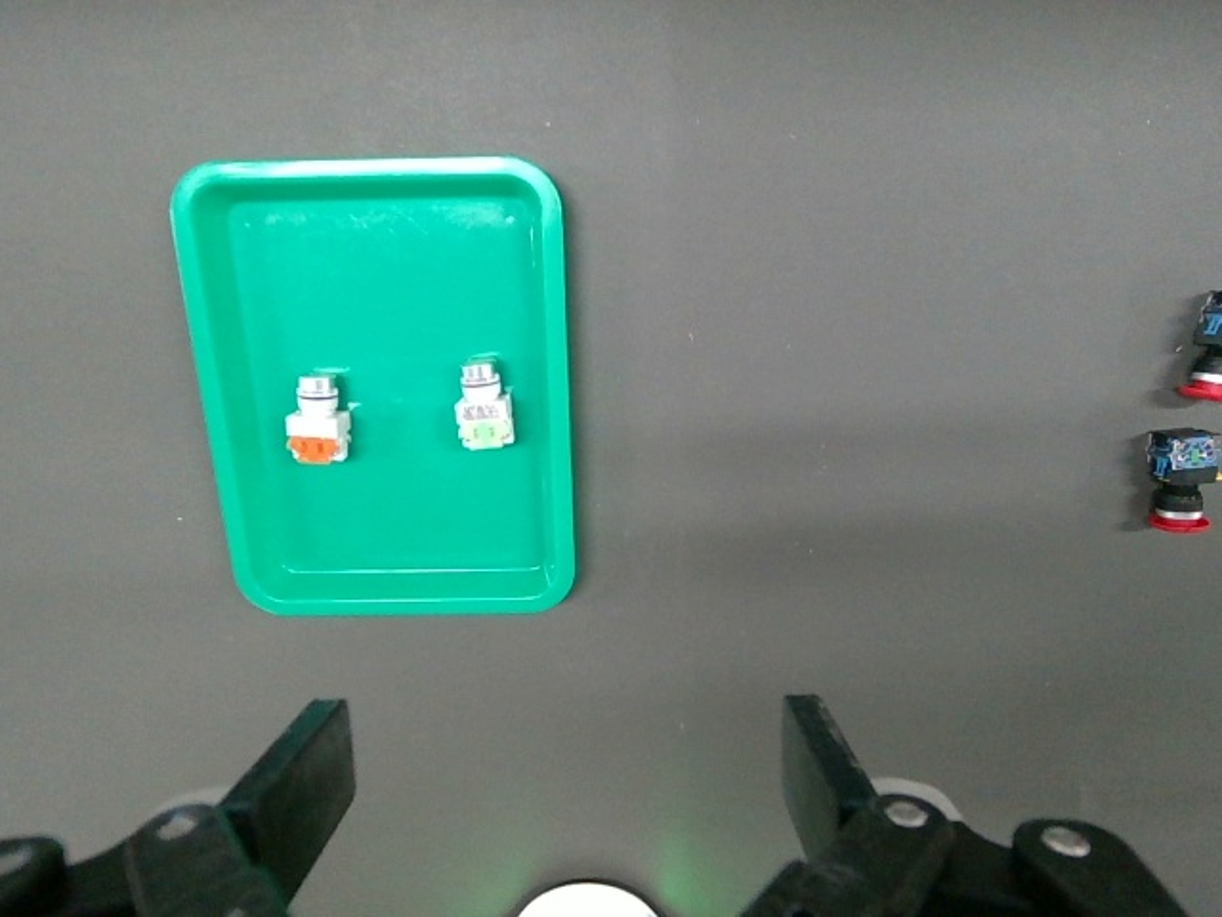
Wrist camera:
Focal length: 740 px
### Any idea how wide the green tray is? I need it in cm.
26.7

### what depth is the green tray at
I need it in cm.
53.5

